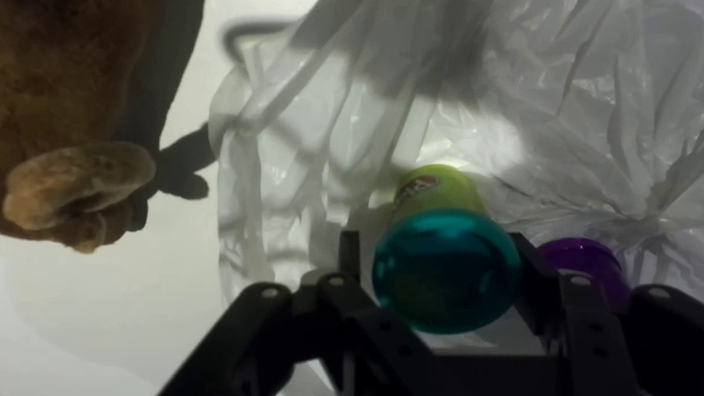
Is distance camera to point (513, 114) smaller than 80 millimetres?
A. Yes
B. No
B.
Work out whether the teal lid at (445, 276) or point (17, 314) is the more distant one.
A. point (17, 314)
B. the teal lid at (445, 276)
A.
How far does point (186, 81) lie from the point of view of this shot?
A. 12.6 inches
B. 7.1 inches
B.
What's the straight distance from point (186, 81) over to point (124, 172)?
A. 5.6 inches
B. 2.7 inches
B.
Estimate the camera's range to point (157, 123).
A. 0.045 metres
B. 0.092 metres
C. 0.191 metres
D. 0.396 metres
C.
